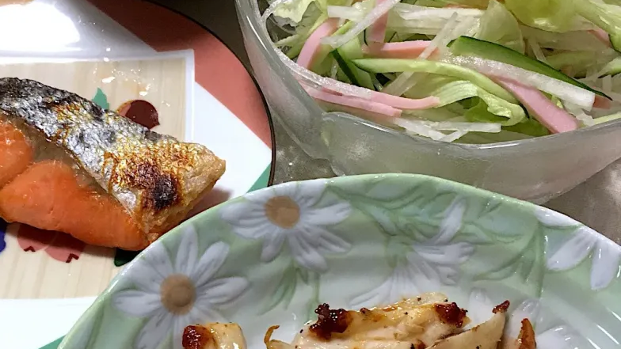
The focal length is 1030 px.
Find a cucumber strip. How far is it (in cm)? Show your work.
Pixel: (511, 58)
Endpoints: (454, 40), (600, 91)
Apparent span = sqrt((600 - 454)^2 + (91 - 40)^2) = 155 px
Actual span ≈ 4.9 cm
Depth = focal length * actual span / apparent span = 1030 * 4.9 / 155 = 32.6 cm
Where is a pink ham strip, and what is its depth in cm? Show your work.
Pixel: (371, 96)
Endpoints: (302, 84), (437, 107)
Apparent span = sqrt((437 - 302)^2 + (107 - 84)^2) = 137 px
Actual span ≈ 4.3 cm
Depth = focal length * actual span / apparent span = 1030 * 4.3 / 137 = 32.3 cm
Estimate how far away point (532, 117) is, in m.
0.327
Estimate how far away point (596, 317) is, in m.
0.280
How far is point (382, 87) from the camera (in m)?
0.338
